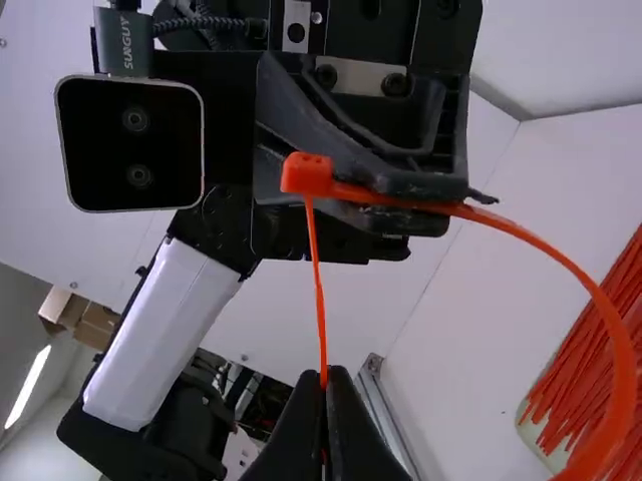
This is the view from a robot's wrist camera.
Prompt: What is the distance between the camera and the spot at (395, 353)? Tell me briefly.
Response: Depth: 88.3 cm.

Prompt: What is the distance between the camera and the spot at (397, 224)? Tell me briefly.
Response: Depth: 6.7 cm.

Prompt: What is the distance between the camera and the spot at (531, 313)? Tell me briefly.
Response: Depth: 58.3 cm.

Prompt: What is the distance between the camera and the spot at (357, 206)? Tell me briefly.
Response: Depth: 6.9 cm.

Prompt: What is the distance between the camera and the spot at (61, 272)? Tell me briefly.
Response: Depth: 81.9 cm.

